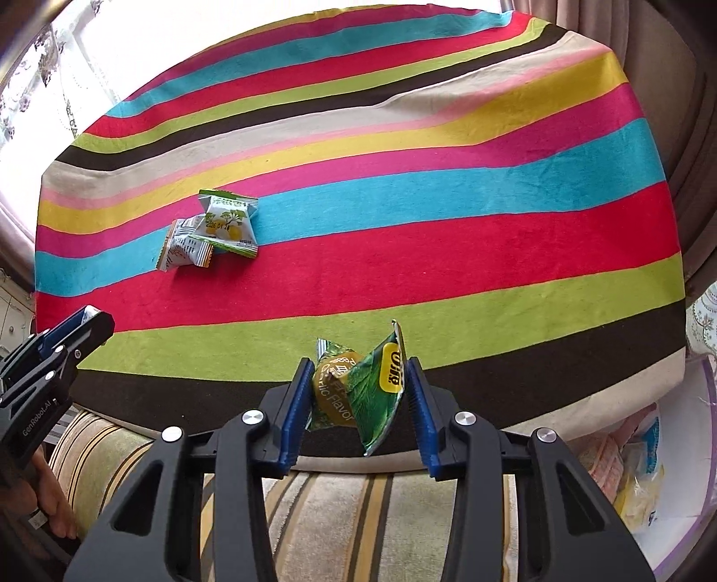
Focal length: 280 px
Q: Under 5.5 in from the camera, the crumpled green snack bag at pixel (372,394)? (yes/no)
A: Yes
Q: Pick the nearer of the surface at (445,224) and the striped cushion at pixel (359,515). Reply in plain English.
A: Closer: the striped cushion at pixel (359,515)
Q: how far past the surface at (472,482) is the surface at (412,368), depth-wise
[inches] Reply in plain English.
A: Something like 2.1 in.
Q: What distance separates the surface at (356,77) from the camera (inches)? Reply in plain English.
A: 13.1 in, roughly.
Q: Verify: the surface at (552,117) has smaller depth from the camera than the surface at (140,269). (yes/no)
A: Yes
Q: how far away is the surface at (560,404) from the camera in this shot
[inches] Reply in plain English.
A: Maybe 5.0 in.
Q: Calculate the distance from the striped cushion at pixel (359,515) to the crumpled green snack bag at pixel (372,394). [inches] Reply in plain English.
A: My estimate is 2.9 in.
